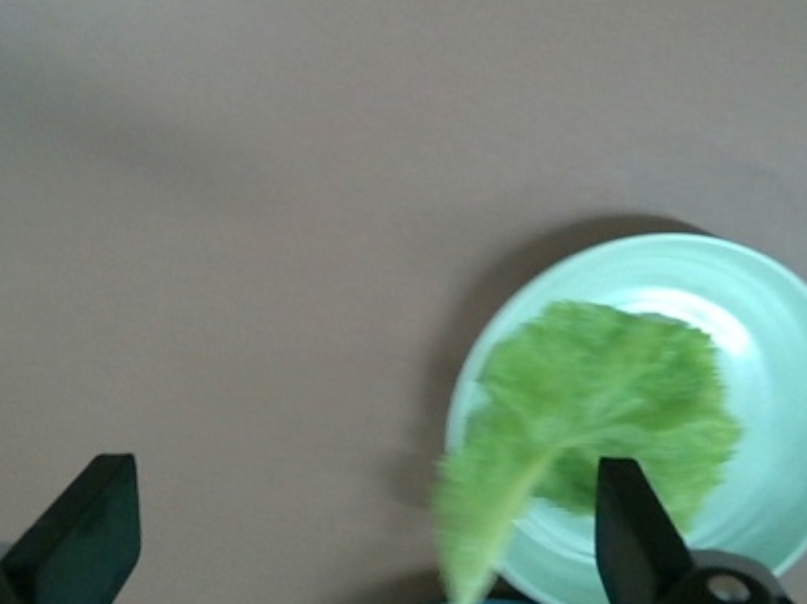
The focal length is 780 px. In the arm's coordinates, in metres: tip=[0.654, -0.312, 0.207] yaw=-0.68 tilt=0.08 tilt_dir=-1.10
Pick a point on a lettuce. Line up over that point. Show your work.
Lettuce: pixel (599, 410)
Where the gripper would land: (361, 282)
Error right in the picture ≈ 0.112 m
Error up in the picture ≈ -0.062 m
Picture right, in the arm's axes = (cos(yaw), sin(yaw)) = (cos(-0.68), sin(-0.68)) = (0.778, -0.629)
Picture up, in the arm's axes = (-sin(yaw), cos(yaw)) = (0.629, 0.778)
Move = error right · picture right + error up · picture up = 0.112 · (0.778, -0.629) + (-0.062) · (0.629, 0.778) = (0.048, -0.119) m
Target = tip + move = (0.654, -0.312) + (0.048, -0.119) = (0.702, -0.431) m
Distance to move = √(0.048² + (-0.119)²) = 0.128 m
Lined up to begin with (within 0.02 m)? 0.128 ≥ 0.02, so no
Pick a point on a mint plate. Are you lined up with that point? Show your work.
Mint plate: pixel (793, 378)
Where the gripper would land: (361, 282)
Error right in the picture ≈ 0.209 m
Error up in the picture ≈ -0.051 m
Picture right, in the arm's axes = (cos(yaw), sin(yaw)) = (cos(-0.68), sin(-0.68)) = (0.778, -0.629)
Picture up, in the arm's axes = (-sin(yaw), cos(yaw)) = (0.629, 0.778)
Move = error right · picture right + error up · picture up = 0.209 · (0.778, -0.629) + (-0.051) · (0.629, 0.778) = (0.131, -0.171) m
Target = tip + move = (0.654, -0.312) + (0.131, -0.171) = (0.785, -0.483) m
Distance to move = √(0.131² + (-0.171)²) = 0.215 m
Lined up (within 0.02 m)? 0.215 ≥ 0.02, so no
